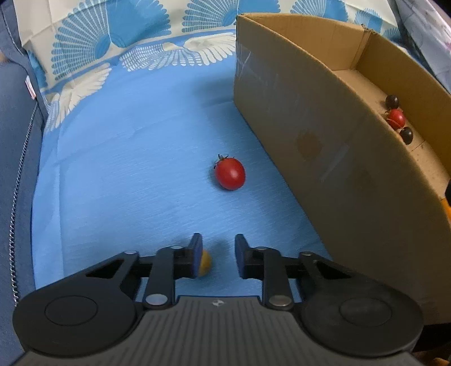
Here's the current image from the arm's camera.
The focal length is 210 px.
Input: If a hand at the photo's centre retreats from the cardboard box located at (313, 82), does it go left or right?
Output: left
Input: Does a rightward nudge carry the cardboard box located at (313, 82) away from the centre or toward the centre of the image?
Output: away from the centre
